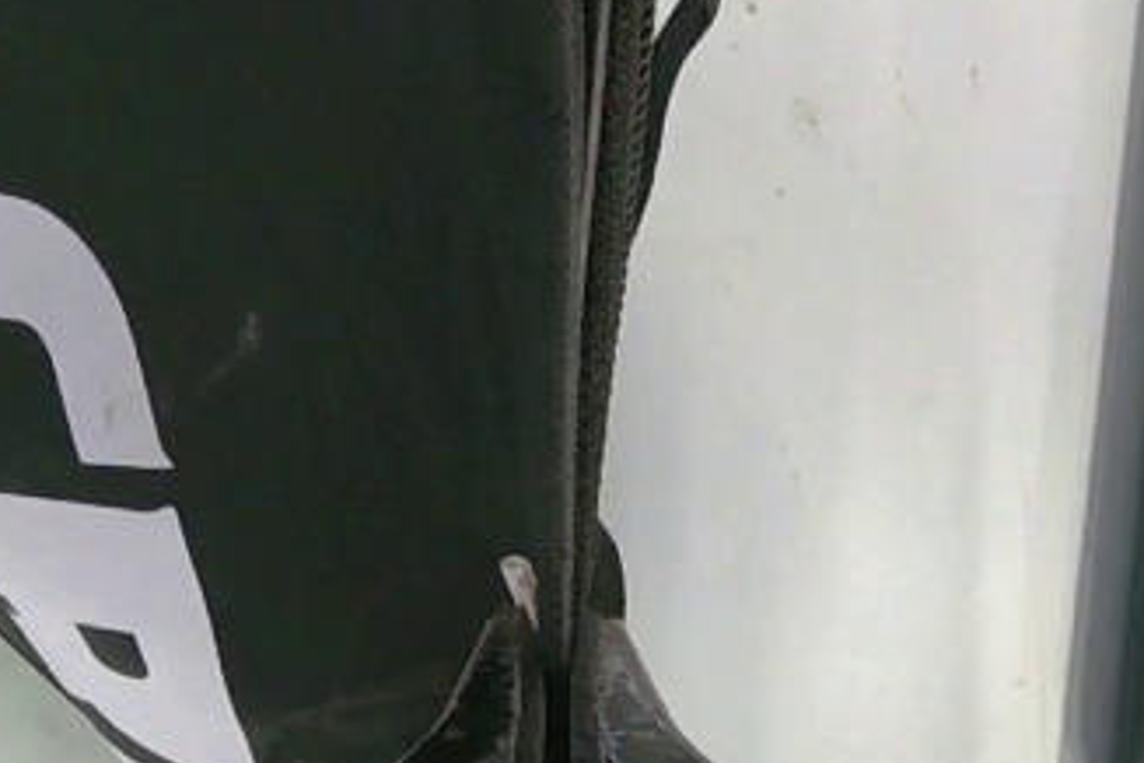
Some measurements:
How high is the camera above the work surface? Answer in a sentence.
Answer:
It's 276 mm up.
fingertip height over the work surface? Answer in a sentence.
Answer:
I'd estimate 154 mm.
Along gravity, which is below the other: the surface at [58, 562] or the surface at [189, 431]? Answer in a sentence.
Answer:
The surface at [58, 562] is lower.
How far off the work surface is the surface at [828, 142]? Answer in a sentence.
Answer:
It's 0 mm up.
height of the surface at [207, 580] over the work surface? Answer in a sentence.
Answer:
It's 85 mm up.
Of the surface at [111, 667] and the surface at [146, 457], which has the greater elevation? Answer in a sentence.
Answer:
The surface at [146, 457] is higher.
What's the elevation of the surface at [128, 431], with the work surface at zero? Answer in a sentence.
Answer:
Its height is 92 mm.
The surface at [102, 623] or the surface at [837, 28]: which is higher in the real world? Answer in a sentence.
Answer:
The surface at [102, 623] is higher.
